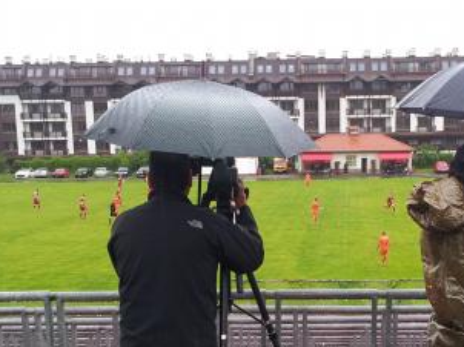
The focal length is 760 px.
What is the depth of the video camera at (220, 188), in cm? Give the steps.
Edges: (233, 159), (216, 212)
True span ≈ 30.8 cm
Apparent span = √((233 - 216)² + (212 - 159)²) = 56 px
Distance from the camera = focal length × true span / apparent span = 760 × 30.8 / 56 = 418.0 cm
